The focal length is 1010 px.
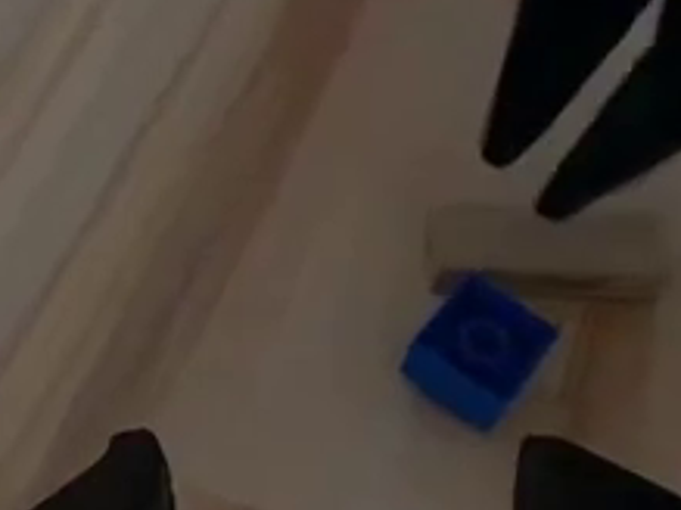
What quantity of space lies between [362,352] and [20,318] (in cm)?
10.6

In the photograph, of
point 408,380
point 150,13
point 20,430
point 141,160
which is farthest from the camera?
point 150,13

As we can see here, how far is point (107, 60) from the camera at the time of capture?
36.5 cm

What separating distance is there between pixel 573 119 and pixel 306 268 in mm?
116

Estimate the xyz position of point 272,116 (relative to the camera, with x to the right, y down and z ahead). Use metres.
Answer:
(-0.025, -0.049, 0.359)

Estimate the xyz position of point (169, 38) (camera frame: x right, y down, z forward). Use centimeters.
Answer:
(-6.4, -8.0, 37.4)

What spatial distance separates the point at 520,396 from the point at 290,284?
0.079 meters

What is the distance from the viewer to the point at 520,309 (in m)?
0.300

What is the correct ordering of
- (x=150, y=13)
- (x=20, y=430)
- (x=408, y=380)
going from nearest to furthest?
(x=20, y=430)
(x=408, y=380)
(x=150, y=13)

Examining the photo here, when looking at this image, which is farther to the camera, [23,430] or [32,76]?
[32,76]

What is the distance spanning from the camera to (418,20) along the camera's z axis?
1.291 ft

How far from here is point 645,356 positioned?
323mm

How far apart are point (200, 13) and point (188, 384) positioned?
0.506ft

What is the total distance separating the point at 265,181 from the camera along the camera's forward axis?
13.50 inches

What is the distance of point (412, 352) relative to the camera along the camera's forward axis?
11.58 inches

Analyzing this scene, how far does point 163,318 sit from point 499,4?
189 mm

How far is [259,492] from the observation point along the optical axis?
11.11 inches

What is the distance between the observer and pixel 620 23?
0.296 meters

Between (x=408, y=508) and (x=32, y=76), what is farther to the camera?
(x=32, y=76)

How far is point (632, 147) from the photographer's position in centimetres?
27.1

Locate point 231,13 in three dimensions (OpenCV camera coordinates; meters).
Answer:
(-0.042, -0.090, 0.384)

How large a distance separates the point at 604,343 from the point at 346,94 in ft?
0.414
